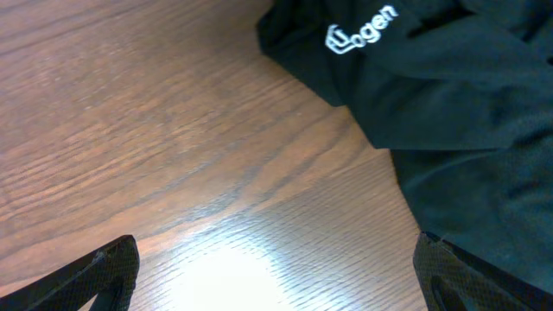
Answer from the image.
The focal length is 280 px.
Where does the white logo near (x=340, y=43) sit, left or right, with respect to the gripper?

right

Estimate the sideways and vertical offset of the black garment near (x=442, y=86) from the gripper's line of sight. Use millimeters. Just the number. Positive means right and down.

[125, -31]

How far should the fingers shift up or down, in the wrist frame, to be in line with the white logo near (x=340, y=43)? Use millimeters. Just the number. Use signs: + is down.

-60

